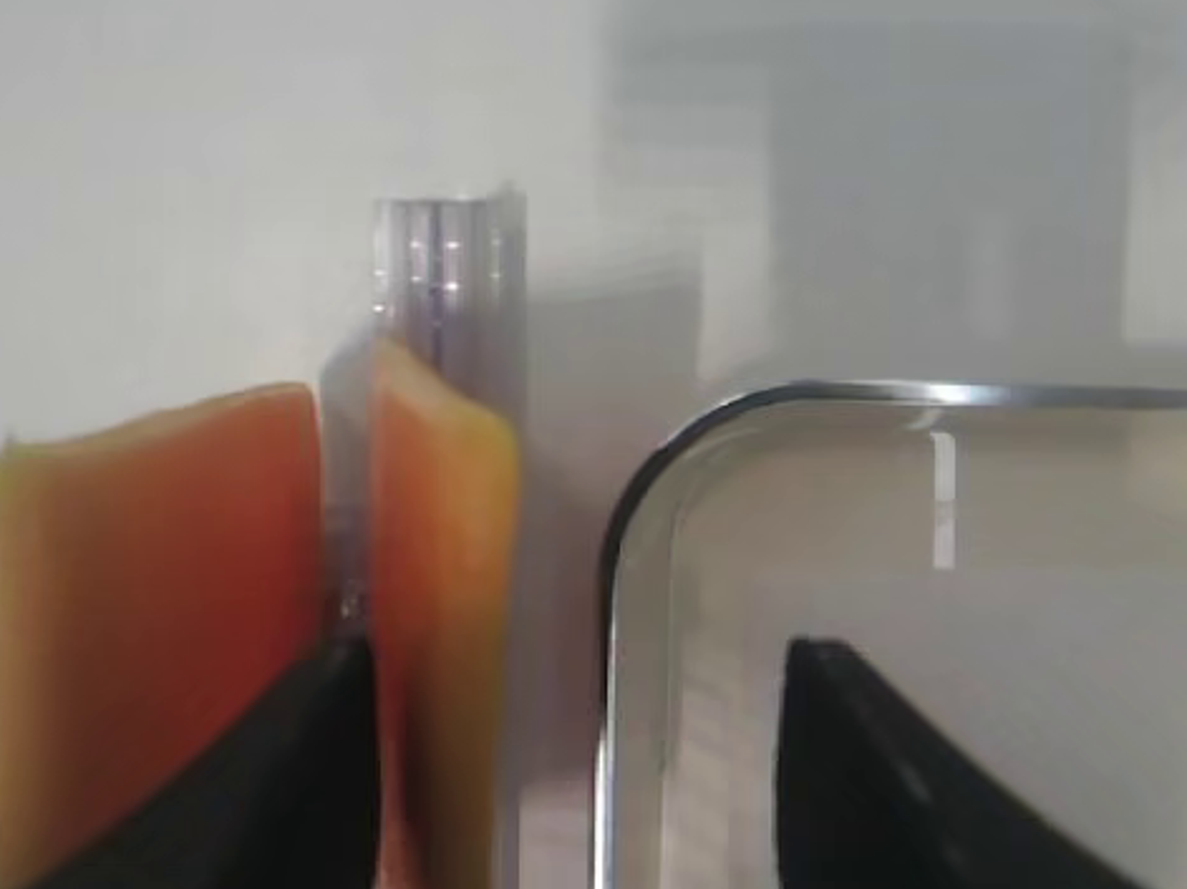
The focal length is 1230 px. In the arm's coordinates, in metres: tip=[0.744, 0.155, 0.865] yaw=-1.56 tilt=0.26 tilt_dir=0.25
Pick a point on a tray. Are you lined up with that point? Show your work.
Tray: at (631, 517)
Spot straight below the gripper: (602, 527)
Offset right in the image ≈ 0.004 m
Offset up in the image ≈ 0.002 m
Image right, in the arm's axes = (cos(yaw), sin(yaw)) = (cos(-1.56), sin(-1.56)) = (0.011, -1.000)
Image up, in the arm's axes = (-sin(yaw), cos(yaw)) = (1.000, 0.011)
Move = offset right × image right + offset up × image up = 0.004 × (0.011, -1.000) + 0.002 × (1.000, 0.011) = (0.002, -0.004) m
Goal = tip + move = (0.744, 0.155) + (0.002, -0.004) = (0.746, 0.151) m
Length of the move = √(0.002² + (-0.004)²) = 0.004 m
Lined up (within 0.02 m)? 0.004 < 0.02, so yes
